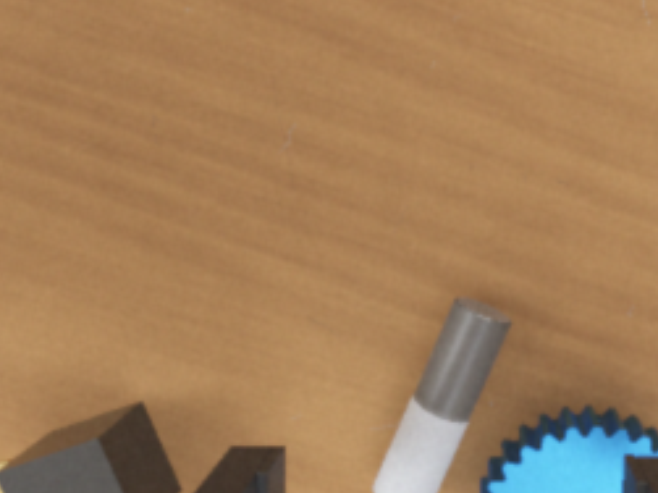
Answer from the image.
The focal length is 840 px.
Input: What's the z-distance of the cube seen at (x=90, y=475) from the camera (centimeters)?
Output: 18.9 cm.
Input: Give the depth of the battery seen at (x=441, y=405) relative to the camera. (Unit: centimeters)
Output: 18.4 cm.
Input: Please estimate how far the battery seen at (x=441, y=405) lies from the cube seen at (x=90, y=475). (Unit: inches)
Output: 3.0 in.
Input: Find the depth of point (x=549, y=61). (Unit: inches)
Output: 7.2 in.
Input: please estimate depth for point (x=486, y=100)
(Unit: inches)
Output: 7.3 in.
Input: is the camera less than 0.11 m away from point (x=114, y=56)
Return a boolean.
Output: False
